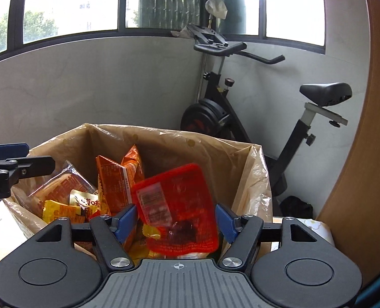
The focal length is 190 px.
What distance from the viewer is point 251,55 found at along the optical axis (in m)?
1.027

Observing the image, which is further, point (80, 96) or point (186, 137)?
point (80, 96)

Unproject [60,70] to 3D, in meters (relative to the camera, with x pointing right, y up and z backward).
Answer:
(-0.734, 0.501, -0.828)

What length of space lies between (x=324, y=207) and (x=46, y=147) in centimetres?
64.9

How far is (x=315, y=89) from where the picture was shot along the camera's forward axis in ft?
1.966

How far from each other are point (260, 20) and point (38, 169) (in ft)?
4.963

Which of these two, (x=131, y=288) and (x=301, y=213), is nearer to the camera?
(x=131, y=288)

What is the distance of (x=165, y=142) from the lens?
26.9 cm

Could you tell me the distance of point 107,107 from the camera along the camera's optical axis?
1124 mm

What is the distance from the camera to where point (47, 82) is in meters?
0.810

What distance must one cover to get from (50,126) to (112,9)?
0.912 m

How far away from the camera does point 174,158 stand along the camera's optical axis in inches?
10.63

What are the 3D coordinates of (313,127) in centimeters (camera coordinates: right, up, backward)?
(68.5, 15.1, -88.4)

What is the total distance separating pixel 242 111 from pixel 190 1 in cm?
113.3

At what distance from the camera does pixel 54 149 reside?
0.804 feet

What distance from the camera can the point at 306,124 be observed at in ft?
2.306

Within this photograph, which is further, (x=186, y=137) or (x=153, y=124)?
(x=153, y=124)
